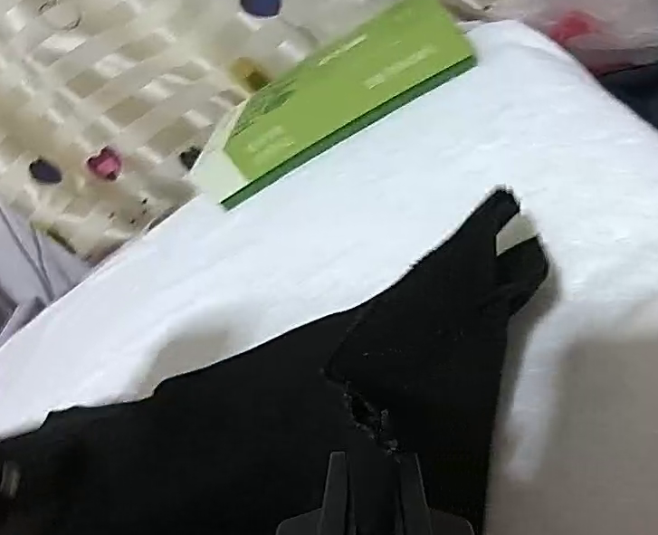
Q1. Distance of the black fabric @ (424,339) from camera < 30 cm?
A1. yes

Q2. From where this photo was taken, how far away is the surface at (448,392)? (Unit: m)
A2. 0.165

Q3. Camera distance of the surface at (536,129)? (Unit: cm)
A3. 26.6

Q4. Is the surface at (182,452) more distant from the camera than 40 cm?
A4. no

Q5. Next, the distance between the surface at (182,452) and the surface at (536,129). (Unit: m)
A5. 0.232

